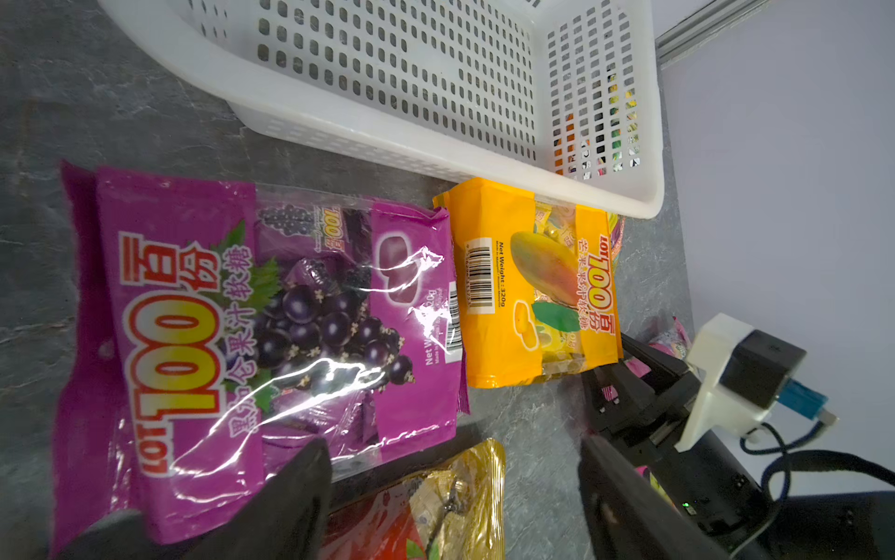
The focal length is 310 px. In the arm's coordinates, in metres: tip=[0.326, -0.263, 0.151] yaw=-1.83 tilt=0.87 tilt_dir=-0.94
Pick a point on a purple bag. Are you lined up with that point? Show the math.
Purple bag: at (271, 308)
Spot straight below the gripper: (361, 407)
Error right in the picture ≈ -0.043 m
Error up in the picture ≈ 0.044 m
Picture right, in the arm's axes = (cos(yaw), sin(yaw)) = (cos(-1.83), sin(-1.83)) = (-0.256, -0.967)
Picture up, in the arm's axes = (-sin(yaw), cos(yaw)) = (0.967, -0.256)
Move = error right × picture right + error up × picture up = -0.043 × (-0.256, -0.967) + 0.044 × (0.967, -0.256) = (0.054, 0.030) m
Target = tip + move = (0.326, -0.263) + (0.054, 0.030) = (0.380, -0.233) m
Length of the move = √(0.054² + 0.030²) = 0.062 m
Lined up (within 0.02 m)? 0.062 ≥ 0.02, so no
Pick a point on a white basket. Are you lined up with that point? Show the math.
White basket: at (511, 92)
Spot straight below the gripper: (361, 407)
Error right in the picture ≈ 0.166 m
Error up in the picture ≈ 0.266 m
Picture right, in the arm's axes = (cos(yaw), sin(yaw)) = (cos(-1.83), sin(-1.83)) = (-0.256, -0.967)
Picture up, in the arm's axes = (-sin(yaw), cos(yaw)) = (0.967, -0.256)
Move = error right × picture right + error up × picture up = 0.166 × (-0.256, -0.967) + 0.266 × (0.967, -0.256) = (0.215, -0.229) m
Target = tip + move = (0.326, -0.263) + (0.215, -0.229) = (0.541, -0.492) m
Length of the move = √(0.215² + (-0.229)²) = 0.314 m
Lined up (within 0.02 m)? 0.314 ≥ 0.02, so no
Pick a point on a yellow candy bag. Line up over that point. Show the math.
Yellow candy bag: at (533, 249)
Spot straight below the gripper: (361, 407)
Error right in the picture ≈ 0.119 m
Error up in the picture ≈ 0.089 m
Picture right, in the arm's axes = (cos(yaw), sin(yaw)) = (cos(-1.83), sin(-1.83)) = (-0.256, -0.967)
Picture up, in the arm's axes = (-sin(yaw), cos(yaw)) = (0.967, -0.256)
Move = error right × picture right + error up × picture up = 0.119 × (-0.256, -0.967) + 0.089 × (0.967, -0.256) = (0.056, -0.138) m
Target = tip + move = (0.326, -0.263) + (0.056, -0.138) = (0.382, -0.401) m
Length of the move = √(0.056² + (-0.138)²) = 0.149 m
Lined up already (within 0.02 m)? 0.149 ≥ 0.02, so no
